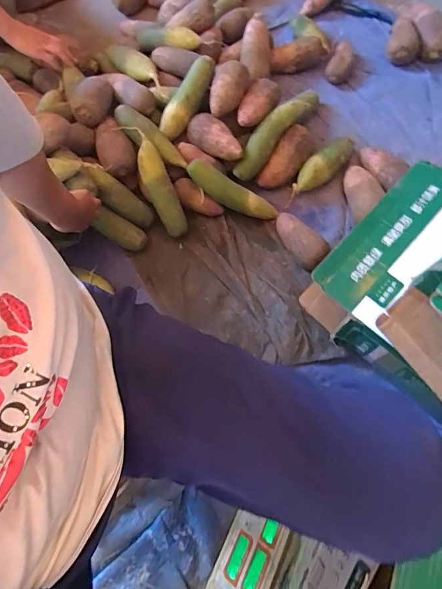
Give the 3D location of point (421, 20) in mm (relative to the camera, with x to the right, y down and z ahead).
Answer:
(495, -680, 921)

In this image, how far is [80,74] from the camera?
83.9 cm

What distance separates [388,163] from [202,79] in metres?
0.434

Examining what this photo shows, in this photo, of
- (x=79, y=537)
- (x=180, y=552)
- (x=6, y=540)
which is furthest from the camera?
(x=180, y=552)

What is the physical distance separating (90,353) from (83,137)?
1.947 ft

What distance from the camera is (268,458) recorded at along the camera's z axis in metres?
0.295

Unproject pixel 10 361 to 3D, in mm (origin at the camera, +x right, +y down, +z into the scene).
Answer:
(-126, 39, 230)

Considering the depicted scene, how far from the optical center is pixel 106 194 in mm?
768

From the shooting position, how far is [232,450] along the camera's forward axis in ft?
1.024

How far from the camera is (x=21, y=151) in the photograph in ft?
1.054

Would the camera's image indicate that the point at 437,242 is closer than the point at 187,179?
Yes

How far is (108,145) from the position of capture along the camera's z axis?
752mm

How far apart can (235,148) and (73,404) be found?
2.020ft

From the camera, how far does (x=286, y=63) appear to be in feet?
3.049

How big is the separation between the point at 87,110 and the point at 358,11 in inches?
31.38

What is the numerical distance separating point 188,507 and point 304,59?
1002mm

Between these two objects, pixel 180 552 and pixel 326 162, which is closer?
pixel 180 552

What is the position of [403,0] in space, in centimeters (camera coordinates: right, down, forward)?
(49.2, -79.4, 99.3)

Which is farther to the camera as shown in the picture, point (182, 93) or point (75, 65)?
point (75, 65)

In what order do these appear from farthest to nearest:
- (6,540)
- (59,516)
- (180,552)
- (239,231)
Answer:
(239,231), (180,552), (59,516), (6,540)

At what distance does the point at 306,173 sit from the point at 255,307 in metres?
0.304

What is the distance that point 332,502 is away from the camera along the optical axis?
0.277 metres

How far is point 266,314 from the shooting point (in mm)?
775
